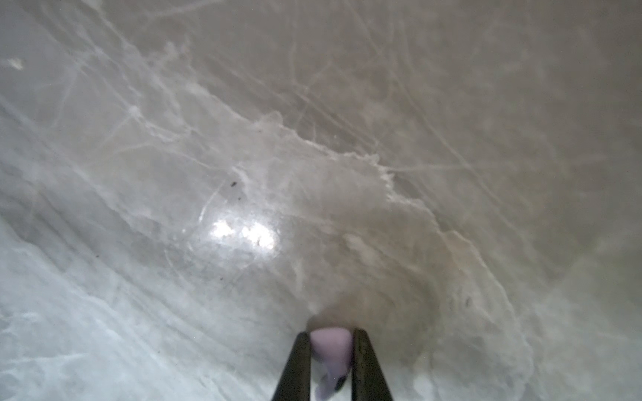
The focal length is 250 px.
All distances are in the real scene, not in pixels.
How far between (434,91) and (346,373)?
0.097 metres

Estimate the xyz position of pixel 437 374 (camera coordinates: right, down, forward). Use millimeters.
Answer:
(46, 64, 97)

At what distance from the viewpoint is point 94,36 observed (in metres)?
0.081

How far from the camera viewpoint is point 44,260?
9.9 cm

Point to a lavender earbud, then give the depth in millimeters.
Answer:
(329, 345), 91 millimeters

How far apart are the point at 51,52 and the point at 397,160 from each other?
0.382 ft

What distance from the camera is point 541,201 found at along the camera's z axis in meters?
0.081

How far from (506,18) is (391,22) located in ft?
0.107

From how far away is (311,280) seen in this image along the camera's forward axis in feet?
0.304

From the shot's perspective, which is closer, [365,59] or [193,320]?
[365,59]

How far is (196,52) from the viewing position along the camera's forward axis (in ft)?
0.261

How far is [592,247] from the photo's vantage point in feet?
0.271

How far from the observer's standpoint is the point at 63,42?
0.082 meters

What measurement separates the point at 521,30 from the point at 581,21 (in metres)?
0.016

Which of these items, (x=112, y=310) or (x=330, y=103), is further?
(x=112, y=310)

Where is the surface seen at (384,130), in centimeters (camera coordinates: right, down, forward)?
(2.0, -2.1, 8.0)

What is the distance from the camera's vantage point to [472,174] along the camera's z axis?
0.081 m
